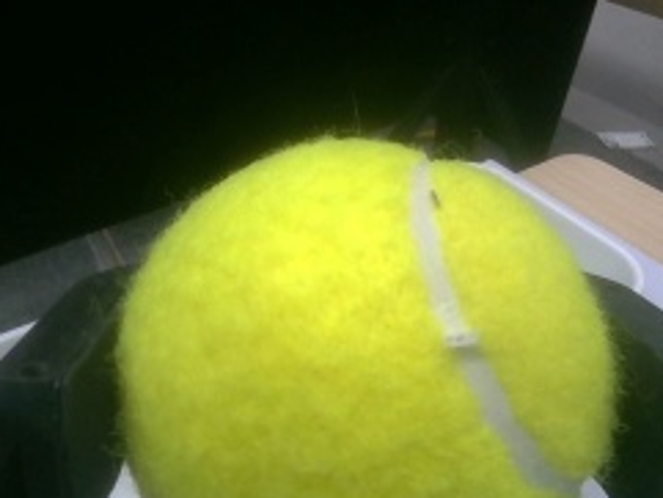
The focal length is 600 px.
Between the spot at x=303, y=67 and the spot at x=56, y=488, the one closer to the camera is the spot at x=56, y=488.
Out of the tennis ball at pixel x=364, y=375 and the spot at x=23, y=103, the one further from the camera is the spot at x=23, y=103.
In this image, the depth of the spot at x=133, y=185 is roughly 1.134 m.
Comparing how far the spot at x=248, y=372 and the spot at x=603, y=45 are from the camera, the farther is the spot at x=603, y=45.
